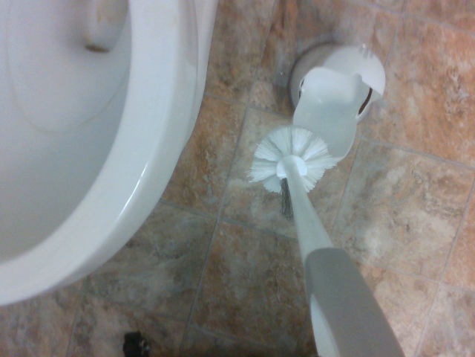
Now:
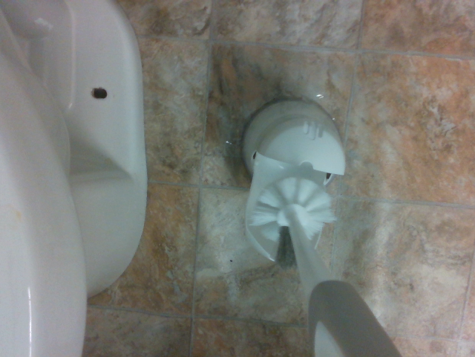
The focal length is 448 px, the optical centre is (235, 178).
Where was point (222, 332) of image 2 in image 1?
[239, 238]
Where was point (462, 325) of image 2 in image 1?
[444, 270]
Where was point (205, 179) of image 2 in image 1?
[253, 100]
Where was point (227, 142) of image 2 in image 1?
[278, 72]
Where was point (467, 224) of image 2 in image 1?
[465, 181]
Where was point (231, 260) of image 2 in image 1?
hidden
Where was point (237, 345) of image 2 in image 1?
[250, 252]
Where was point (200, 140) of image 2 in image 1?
[256, 65]
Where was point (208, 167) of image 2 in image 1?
[257, 90]
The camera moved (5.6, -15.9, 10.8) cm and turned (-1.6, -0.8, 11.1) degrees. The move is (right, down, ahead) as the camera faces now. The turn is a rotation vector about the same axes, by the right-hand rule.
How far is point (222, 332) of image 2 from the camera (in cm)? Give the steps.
In image 1: (239, 238)
Lens distortion: small
Corrected for the turn = (239, 238) rotated by (1.6, 0.8, -11.1) degrees = (255, 223)
Shift in y = 223 - 332 = -109 px
Pixels from centre = 223 - 178 = 45 px
Depth = (focal length * move down - pixels from centre * move ahead) / shift = (448 * (-15.9) - 45 * 10.8) / (-109) = (-7123.2 - 486) / (-109) = -7609.2 / (-109) = 69.8 cm
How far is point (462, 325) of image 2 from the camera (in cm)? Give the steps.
In image 1: (444, 270)
Lens distortion: small
Corrected for the turn = (444, 270) rotated by (1.6, 0.8, -11.1) degrees = (463, 215)
Shift in y = 215 - 325 = -110 px
Pixels from centre = 215 - 178 = 37 px
Depth = (focal length * move down - pixels from centre * move ahead) / shift = (448 * (-15.9) - 37 * 10.8) / (-110) = (-7123.2 - 399.6) / (-110) = -7522.8 / (-110) = 68.4 cm
